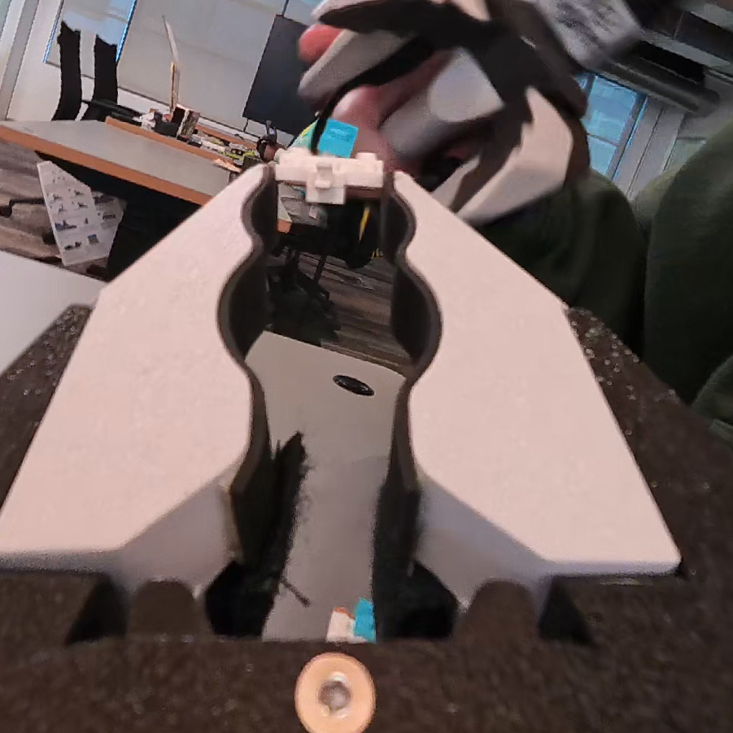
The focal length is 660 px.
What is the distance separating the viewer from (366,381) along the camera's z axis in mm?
559

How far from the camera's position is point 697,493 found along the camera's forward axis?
0.076 meters

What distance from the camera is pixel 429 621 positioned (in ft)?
0.893

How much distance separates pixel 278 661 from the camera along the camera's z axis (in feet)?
0.186

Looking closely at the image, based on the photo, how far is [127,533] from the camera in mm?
68

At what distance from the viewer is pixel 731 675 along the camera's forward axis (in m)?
0.063

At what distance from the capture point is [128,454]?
2.93 inches

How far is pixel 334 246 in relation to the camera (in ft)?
12.333
